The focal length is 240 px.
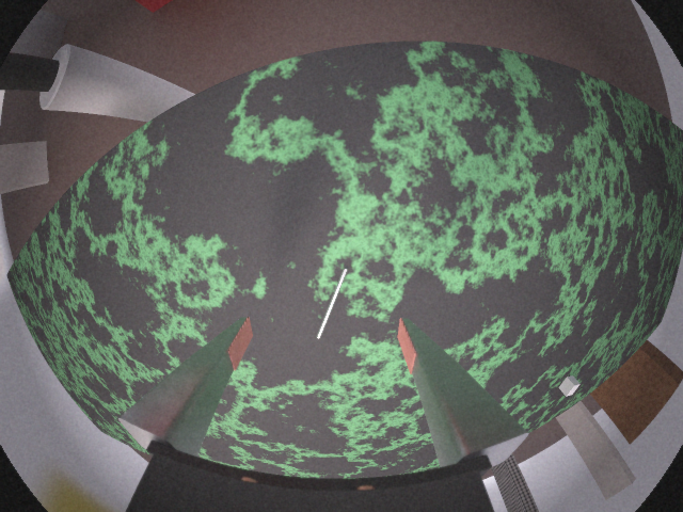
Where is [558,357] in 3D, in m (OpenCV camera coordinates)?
(0.299, 0.140, 0.217)

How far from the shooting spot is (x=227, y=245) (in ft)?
0.544

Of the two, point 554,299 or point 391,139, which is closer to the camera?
point 391,139

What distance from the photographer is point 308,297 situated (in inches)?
7.04

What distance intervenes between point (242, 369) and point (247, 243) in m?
0.129

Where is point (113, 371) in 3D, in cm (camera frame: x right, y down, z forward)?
(-35.7, 18.1, 22.8)

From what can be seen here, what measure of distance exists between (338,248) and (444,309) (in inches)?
3.99

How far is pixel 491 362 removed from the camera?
0.680 feet

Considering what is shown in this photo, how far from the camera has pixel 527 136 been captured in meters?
0.137

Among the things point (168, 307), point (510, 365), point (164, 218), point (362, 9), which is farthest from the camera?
point (362, 9)

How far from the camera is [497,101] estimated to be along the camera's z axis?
0.130 m

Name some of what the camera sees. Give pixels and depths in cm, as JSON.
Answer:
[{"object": "cube", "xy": [569, 385], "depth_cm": 22.3}]

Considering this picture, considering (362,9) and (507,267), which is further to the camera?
(362,9)

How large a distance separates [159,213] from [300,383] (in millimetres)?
198

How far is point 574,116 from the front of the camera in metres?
0.125

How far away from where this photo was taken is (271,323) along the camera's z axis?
187mm

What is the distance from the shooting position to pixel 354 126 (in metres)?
0.141

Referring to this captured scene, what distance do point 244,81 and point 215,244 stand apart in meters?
0.122
